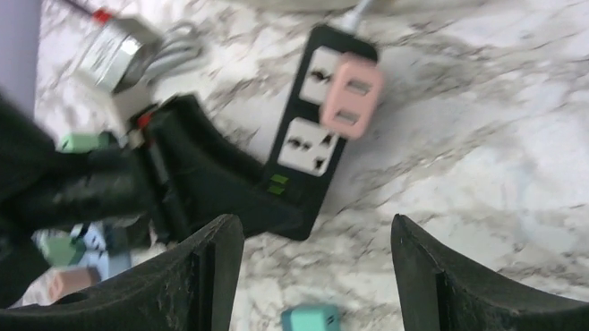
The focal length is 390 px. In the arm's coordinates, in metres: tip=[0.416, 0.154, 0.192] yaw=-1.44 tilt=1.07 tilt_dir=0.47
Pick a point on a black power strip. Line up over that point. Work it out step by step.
Black power strip: at (306, 149)
Where the gripper would land: (441, 218)
Gap right in the picture ≈ -0.068 m
Gap up in the picture ≈ 0.048 m
Picture right, in the arm's axes = (cos(yaw), sin(yaw)) = (cos(-1.44), sin(-1.44)) = (0.130, -0.991)
Picture up, in the arm's axes = (-sin(yaw), cos(yaw)) = (0.991, 0.130)
Move = gap right * picture right + gap up * picture up = -0.068 * (0.130, -0.991) + 0.048 * (0.991, 0.130) = (0.039, 0.074) m
New position = tip + move = (0.416, 0.154) + (0.039, 0.074) = (0.455, 0.228) m
Length of the move = sqrt(0.039^2 + 0.074^2) = 0.084 m
Lined up before moving (within 0.02 m)? 0.084 >= 0.02, so no
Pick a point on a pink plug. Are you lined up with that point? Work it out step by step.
Pink plug: at (349, 106)
Where the gripper would land: (441, 218)
Gap right in the picture ≈ -0.014 m
Gap up in the picture ≈ 0.061 m
Picture right, in the arm's axes = (cos(yaw), sin(yaw)) = (cos(-1.44), sin(-1.44)) = (0.130, -0.991)
Picture up, in the arm's axes = (-sin(yaw), cos(yaw)) = (0.991, 0.130)
Move = gap right * picture right + gap up * picture up = -0.014 * (0.130, -0.991) + 0.061 * (0.991, 0.130) = (0.059, 0.022) m
New position = tip + move = (0.416, 0.154) + (0.059, 0.022) = (0.475, 0.176) m
Length of the move = sqrt(0.059^2 + 0.022^2) = 0.063 m
Lined up (within 0.02 m)? 0.063 >= 0.02, so no
